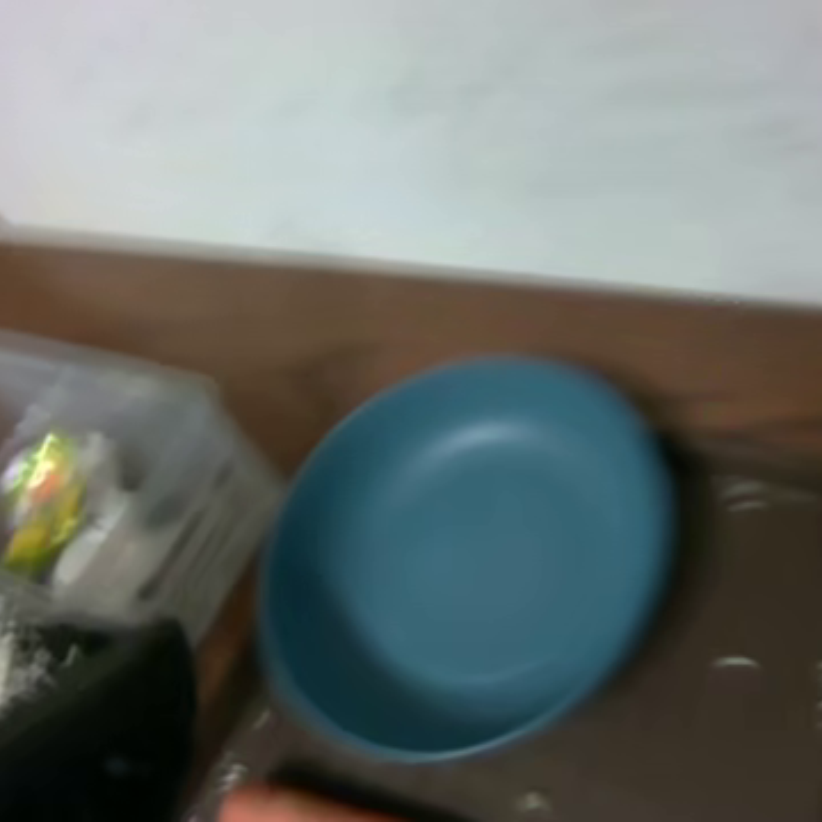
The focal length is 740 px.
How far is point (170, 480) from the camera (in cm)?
37.1
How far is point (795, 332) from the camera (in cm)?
41.1
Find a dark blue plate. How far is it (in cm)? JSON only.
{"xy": [466, 560], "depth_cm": 38.9}
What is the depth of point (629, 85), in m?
0.346
